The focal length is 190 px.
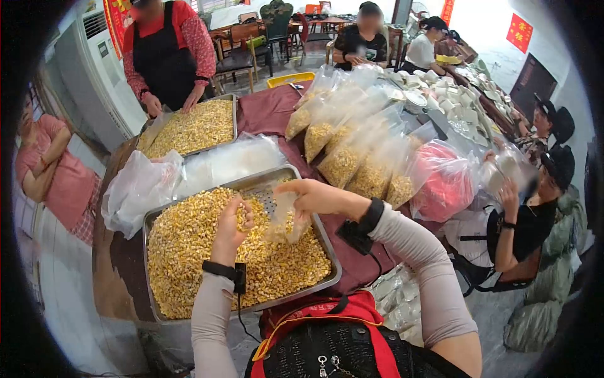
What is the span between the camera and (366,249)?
0.314 meters

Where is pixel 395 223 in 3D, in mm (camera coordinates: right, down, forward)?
(139, 59, 275)

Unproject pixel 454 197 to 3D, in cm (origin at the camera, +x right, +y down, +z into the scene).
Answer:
(48.1, 3.9, 49.2)

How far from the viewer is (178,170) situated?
59.5 cm

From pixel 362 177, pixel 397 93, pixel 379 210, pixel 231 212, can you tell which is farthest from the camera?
pixel 397 93

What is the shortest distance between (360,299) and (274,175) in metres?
0.466

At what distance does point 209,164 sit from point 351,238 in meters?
0.557

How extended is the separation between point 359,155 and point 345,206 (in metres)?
0.323

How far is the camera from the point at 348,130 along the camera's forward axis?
0.646 meters

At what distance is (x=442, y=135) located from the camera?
65.4 cm

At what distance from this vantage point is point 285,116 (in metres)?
0.796

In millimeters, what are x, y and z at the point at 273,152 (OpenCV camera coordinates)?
(-118, -117, 663)

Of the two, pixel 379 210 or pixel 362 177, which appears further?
pixel 362 177

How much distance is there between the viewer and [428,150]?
23.02 inches

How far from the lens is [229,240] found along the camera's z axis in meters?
0.351

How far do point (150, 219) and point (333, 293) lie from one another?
25.88 inches

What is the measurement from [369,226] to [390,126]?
0.472 metres

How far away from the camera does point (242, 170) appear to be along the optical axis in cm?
62.4

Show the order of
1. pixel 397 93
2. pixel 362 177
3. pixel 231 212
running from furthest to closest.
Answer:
pixel 397 93
pixel 362 177
pixel 231 212

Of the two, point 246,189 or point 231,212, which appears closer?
point 231,212

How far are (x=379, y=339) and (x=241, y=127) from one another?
0.844 m

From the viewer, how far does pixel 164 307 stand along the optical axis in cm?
36.5
